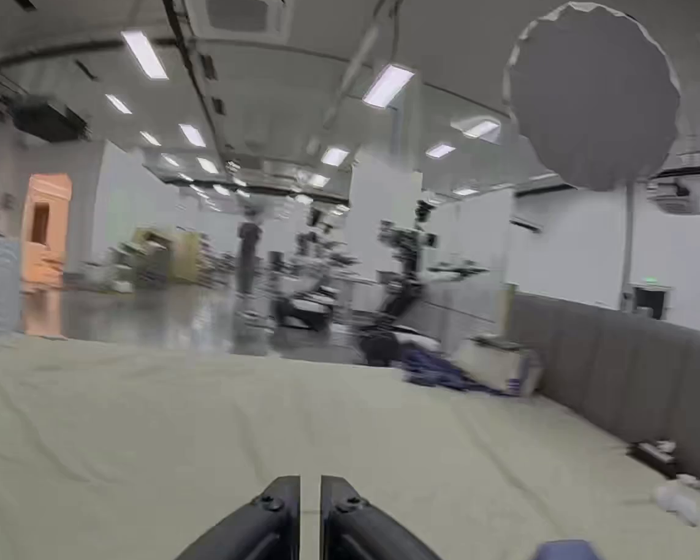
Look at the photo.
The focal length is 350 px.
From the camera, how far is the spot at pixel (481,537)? ~1.2 feet.
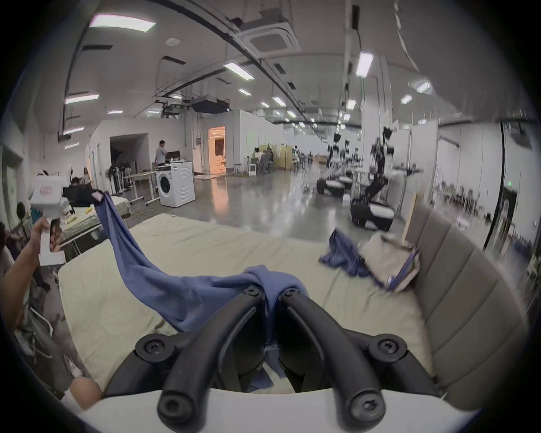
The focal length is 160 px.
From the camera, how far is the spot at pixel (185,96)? ~17.4 feet.
